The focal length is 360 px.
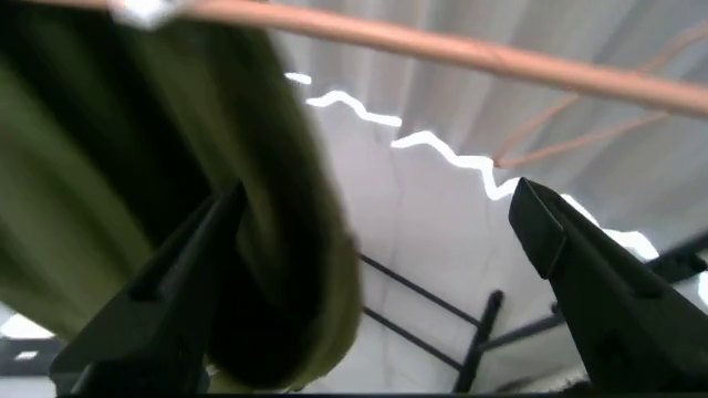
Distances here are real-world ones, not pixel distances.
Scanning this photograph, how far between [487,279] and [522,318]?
0.156 meters

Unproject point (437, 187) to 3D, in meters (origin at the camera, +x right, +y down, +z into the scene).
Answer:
(0.323, -0.044, 1.336)

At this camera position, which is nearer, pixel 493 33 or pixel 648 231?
pixel 493 33

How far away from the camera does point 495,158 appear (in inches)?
51.08

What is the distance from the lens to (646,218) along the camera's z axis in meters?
1.141

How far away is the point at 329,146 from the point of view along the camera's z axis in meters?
1.403

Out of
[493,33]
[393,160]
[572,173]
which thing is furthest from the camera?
[393,160]

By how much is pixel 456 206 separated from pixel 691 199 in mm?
670

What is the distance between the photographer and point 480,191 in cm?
133.5

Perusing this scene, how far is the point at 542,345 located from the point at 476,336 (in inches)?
8.37

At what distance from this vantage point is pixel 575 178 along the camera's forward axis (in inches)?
45.18

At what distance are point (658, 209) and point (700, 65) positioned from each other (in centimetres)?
49.2

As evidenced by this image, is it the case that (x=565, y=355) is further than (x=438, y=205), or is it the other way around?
(x=438, y=205)

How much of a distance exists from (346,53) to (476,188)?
27.67 inches

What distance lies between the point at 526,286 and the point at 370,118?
859 millimetres

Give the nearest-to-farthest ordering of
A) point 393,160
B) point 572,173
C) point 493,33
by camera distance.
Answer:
1. point 493,33
2. point 572,173
3. point 393,160

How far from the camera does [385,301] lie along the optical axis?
1115mm

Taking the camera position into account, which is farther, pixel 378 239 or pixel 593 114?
pixel 378 239

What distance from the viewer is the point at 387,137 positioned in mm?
1440

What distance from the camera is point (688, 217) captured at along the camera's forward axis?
41.83 inches

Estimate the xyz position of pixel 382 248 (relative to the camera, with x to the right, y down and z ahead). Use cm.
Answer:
(10.4, 16.5, 120.3)

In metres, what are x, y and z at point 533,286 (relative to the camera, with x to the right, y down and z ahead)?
(0.599, 0.288, 1.160)

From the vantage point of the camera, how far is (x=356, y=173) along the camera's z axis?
1.350 meters
